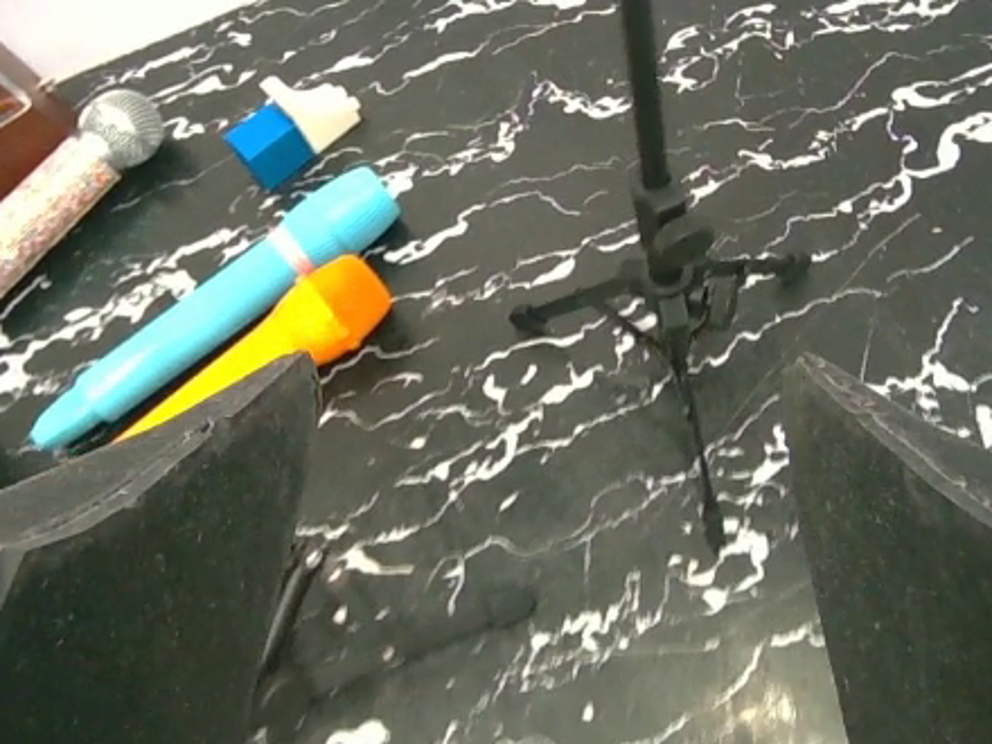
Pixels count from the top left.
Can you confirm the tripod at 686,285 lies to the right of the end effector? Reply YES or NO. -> YES.
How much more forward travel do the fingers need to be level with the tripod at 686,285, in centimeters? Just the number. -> 15.4
